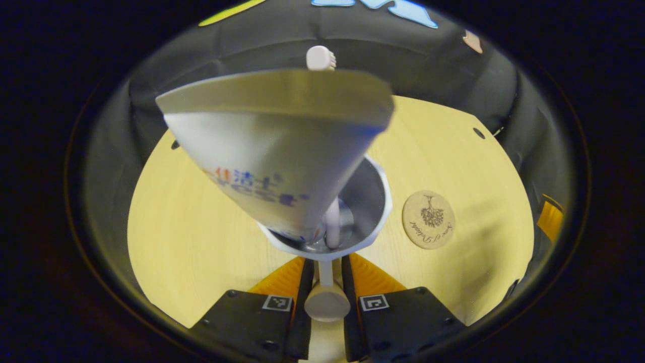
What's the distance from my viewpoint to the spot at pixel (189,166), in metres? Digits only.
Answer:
0.232
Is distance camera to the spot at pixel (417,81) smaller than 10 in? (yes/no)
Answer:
No.
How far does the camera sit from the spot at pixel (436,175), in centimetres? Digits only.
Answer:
21.3
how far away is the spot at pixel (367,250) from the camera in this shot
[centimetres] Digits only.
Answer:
16.4
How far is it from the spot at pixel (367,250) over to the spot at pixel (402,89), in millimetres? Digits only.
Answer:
573
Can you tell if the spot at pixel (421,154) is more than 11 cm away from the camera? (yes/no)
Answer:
Yes.
